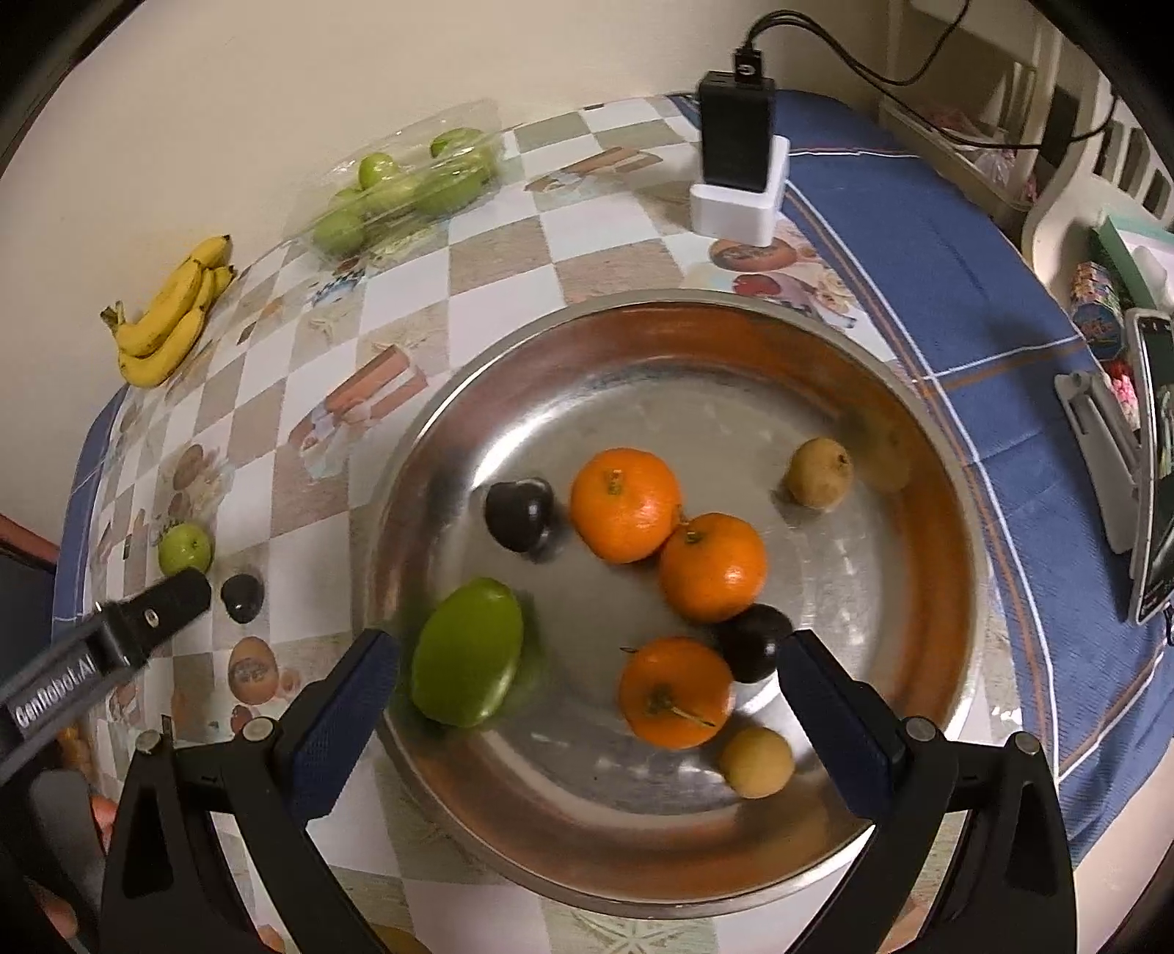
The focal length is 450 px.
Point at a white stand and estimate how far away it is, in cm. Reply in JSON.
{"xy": [723, 213], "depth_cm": 20.2}
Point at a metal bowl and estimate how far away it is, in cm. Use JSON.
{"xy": [596, 820], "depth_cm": 13.5}
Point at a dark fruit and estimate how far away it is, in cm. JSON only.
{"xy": [519, 508], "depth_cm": 16.2}
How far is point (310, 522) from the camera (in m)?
0.208
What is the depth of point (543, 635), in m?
0.166
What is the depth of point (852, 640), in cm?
13.9
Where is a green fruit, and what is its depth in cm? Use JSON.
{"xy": [470, 641], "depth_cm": 14.3}
